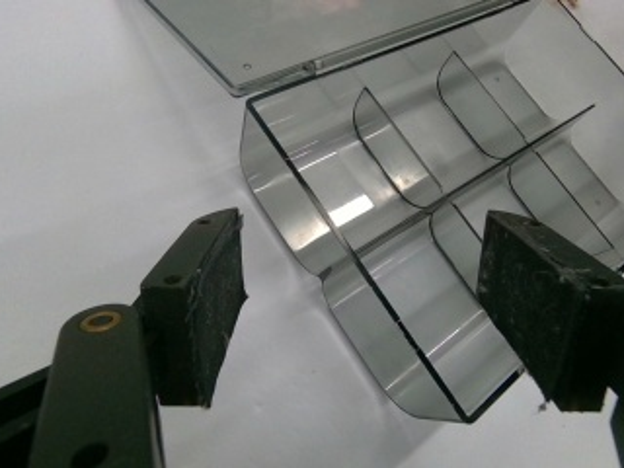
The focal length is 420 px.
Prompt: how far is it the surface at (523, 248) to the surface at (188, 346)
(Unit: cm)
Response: About 6.5 centimetres.

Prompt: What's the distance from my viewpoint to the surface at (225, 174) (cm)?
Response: About 18.0 centimetres.

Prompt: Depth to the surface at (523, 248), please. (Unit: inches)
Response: About 3.3 inches.

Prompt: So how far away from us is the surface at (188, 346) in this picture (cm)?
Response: About 6.9 centimetres.

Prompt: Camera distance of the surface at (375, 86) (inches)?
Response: About 7.6 inches.

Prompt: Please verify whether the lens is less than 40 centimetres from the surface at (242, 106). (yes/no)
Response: Yes.

